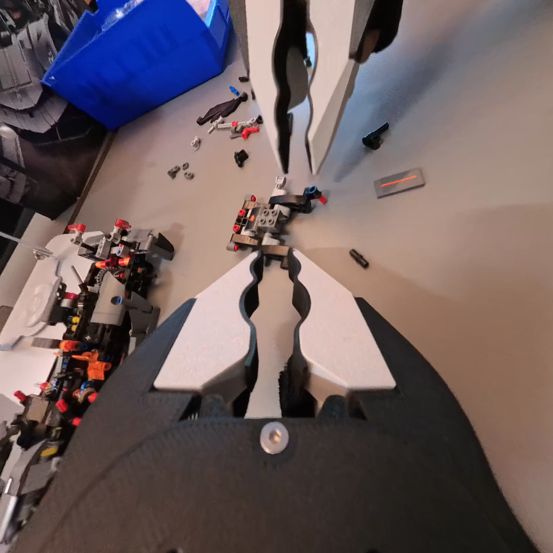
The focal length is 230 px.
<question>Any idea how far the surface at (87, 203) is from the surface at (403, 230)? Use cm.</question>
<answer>47</answer>
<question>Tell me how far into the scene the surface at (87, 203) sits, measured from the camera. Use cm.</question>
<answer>39</answer>
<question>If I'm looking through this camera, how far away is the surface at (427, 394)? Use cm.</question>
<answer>6</answer>
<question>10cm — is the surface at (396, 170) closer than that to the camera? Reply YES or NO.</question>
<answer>NO</answer>
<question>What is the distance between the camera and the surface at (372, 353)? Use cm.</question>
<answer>7</answer>
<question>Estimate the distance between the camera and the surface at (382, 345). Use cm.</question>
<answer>7</answer>
